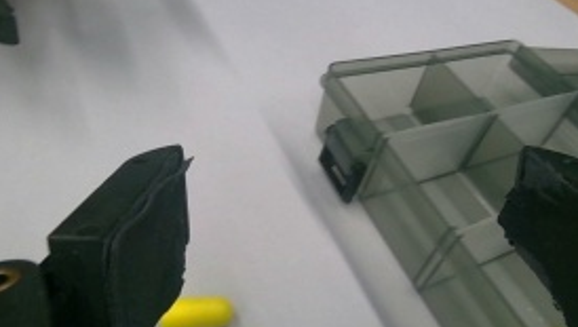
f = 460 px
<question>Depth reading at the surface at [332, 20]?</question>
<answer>32.2 cm</answer>
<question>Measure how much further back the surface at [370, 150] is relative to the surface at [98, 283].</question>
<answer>12.3 cm</answer>
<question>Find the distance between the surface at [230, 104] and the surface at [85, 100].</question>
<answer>7.3 cm</answer>
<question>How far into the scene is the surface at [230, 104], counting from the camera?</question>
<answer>24.7 cm</answer>
